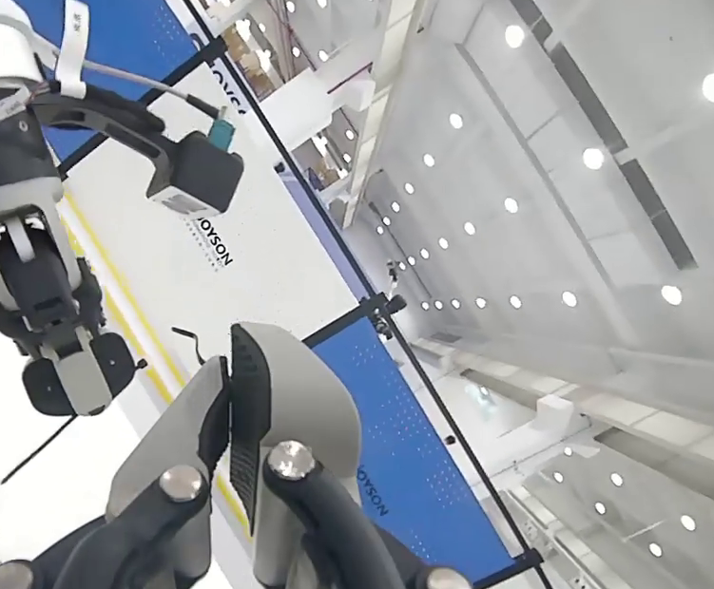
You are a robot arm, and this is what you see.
- The spot at [601, 428] vs the spot at [685, 407]: is the first one nearer the camera?
- No.
- How much deeper does the spot at [549, 139] sit in the image than the spot at [246, 274] in meters? Tell me briefly.
- My estimate is 2.69 metres.
- Checking: how far is the spot at [535, 235] from my camera right now in meters? Tell me briefly.
- 5.59 metres.
